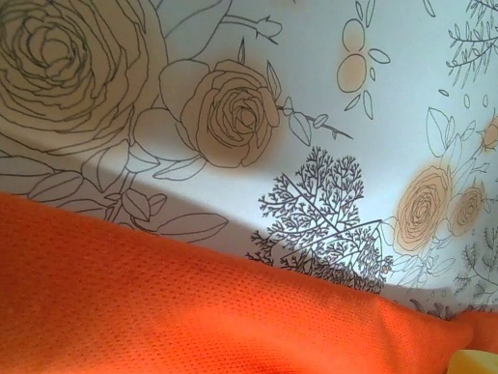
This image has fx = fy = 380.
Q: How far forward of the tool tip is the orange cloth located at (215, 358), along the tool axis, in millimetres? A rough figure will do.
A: 12
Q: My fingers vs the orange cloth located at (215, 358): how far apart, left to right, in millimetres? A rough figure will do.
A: left 14
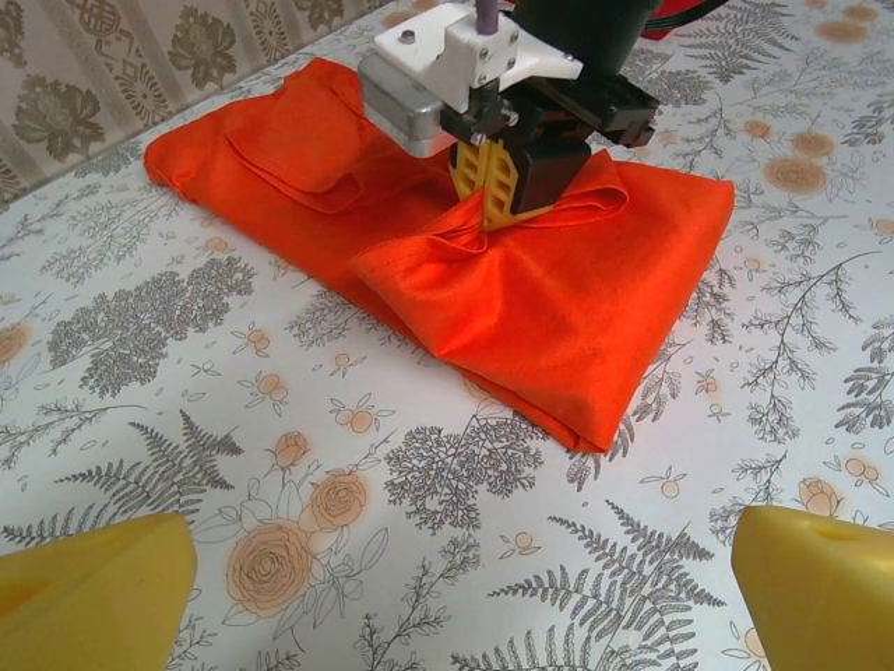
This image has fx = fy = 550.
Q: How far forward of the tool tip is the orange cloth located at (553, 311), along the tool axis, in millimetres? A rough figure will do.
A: 182
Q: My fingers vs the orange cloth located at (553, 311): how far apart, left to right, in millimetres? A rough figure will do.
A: right 49
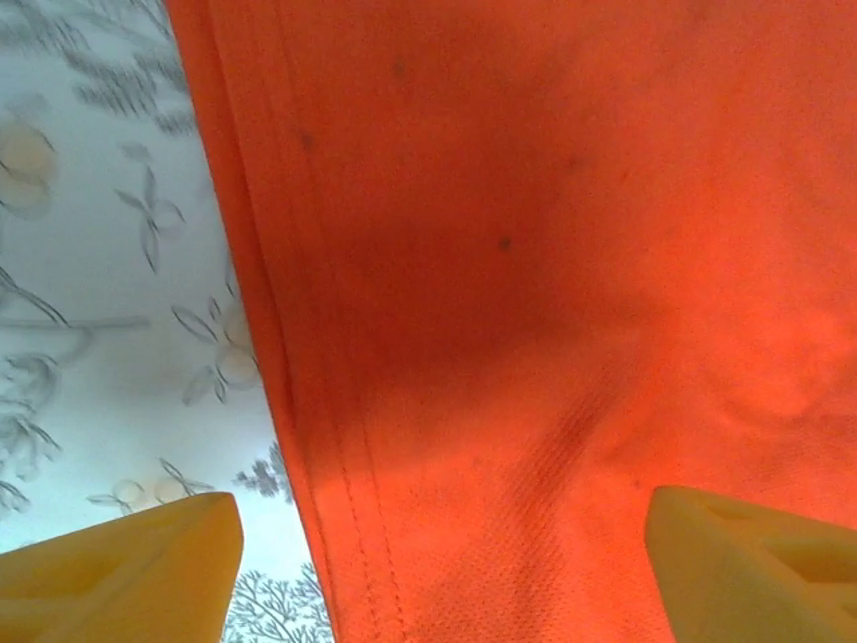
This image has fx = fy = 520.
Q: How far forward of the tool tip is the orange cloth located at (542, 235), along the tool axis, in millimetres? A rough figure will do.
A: 60
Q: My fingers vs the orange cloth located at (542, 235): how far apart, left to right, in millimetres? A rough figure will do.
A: right 26
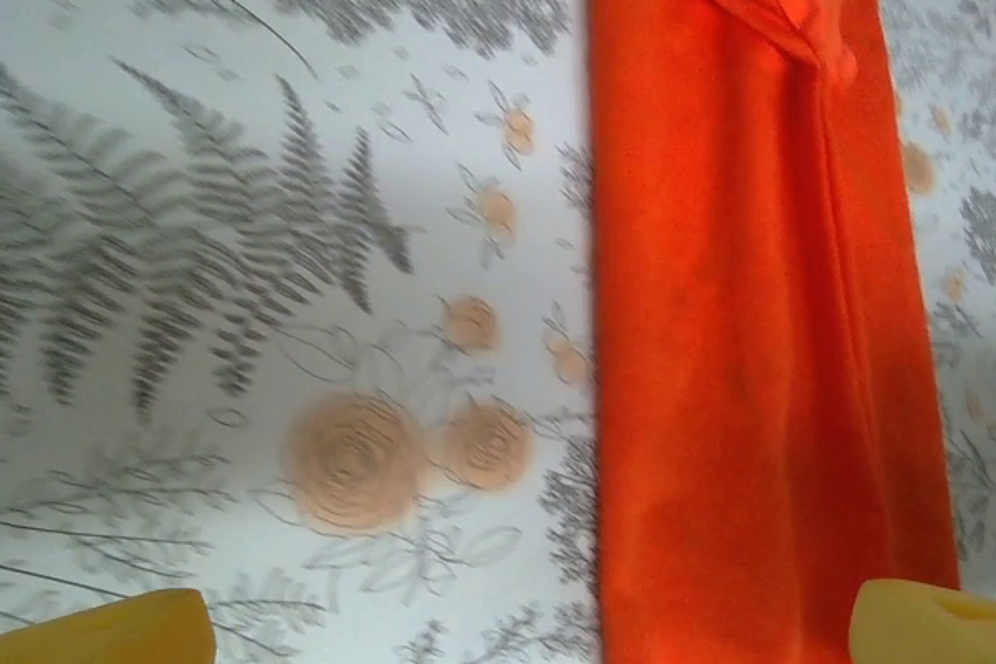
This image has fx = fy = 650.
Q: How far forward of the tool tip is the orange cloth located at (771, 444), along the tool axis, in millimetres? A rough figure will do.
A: 138
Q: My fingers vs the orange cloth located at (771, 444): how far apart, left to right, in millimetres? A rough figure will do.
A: right 93
